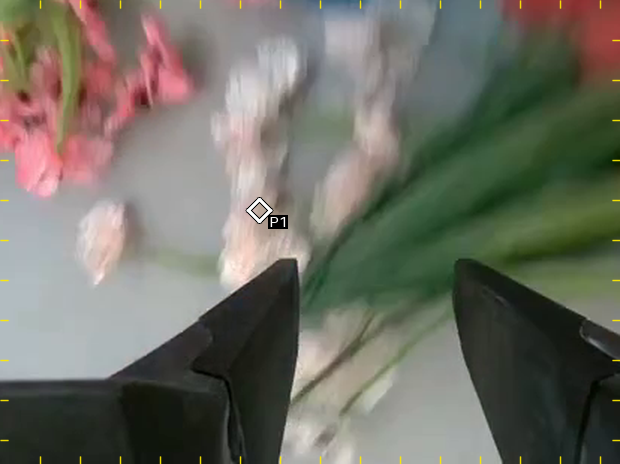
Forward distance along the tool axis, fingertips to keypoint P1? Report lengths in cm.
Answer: 8.1
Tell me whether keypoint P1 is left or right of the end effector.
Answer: left
